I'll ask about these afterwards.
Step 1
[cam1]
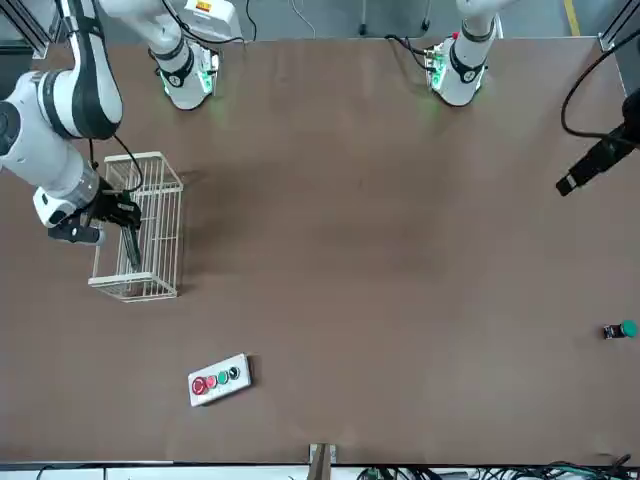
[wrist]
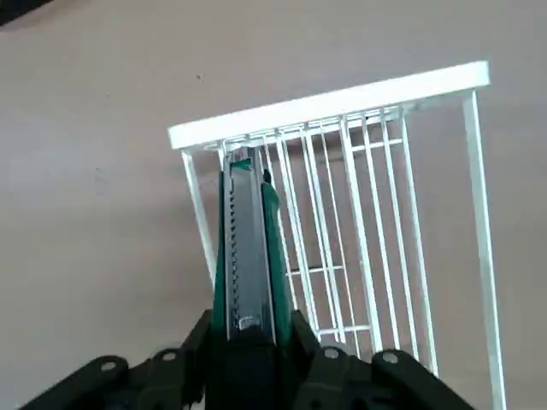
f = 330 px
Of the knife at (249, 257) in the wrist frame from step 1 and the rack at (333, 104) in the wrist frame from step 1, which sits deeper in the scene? the rack
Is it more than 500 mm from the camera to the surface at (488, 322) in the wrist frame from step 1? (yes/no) no
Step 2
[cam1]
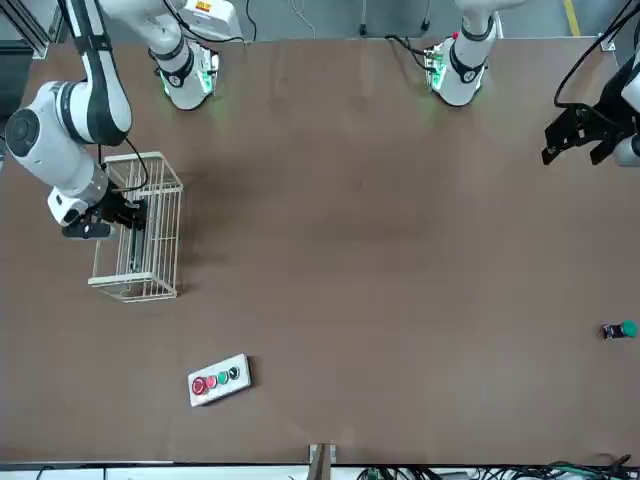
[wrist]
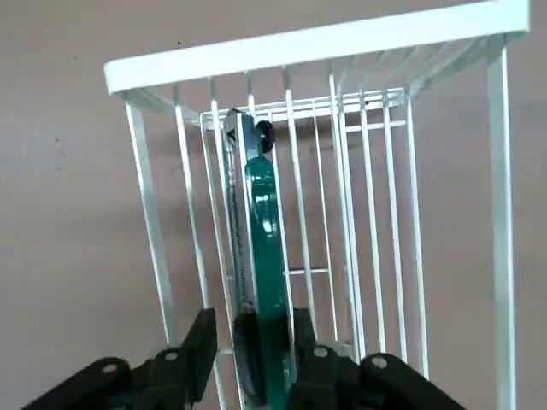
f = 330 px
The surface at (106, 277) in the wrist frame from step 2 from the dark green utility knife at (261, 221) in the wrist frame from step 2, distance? 264 mm
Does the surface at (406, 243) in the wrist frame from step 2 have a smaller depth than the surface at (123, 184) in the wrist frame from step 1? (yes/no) yes
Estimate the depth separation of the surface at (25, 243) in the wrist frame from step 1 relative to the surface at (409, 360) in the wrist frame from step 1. 287 mm
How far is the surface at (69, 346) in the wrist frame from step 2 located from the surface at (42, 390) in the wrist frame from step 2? 63 mm
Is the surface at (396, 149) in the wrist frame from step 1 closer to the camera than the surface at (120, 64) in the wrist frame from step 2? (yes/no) no
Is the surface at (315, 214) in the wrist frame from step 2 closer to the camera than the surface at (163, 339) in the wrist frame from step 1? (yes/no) yes
